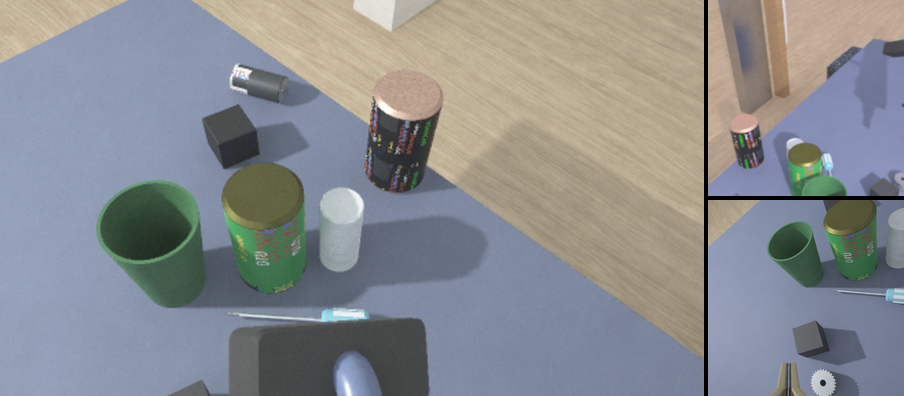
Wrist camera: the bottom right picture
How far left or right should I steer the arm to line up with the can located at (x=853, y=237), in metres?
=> Probably 0.08 m right.
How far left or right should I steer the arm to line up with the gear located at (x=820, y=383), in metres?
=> Probably 0.04 m right.
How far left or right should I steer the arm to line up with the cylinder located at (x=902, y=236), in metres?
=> Probably 0.15 m right.
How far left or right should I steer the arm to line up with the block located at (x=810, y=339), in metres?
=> Probably 0.03 m right.
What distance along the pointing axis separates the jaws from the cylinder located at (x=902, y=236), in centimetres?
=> Roughly 12 cm ahead of the tips.
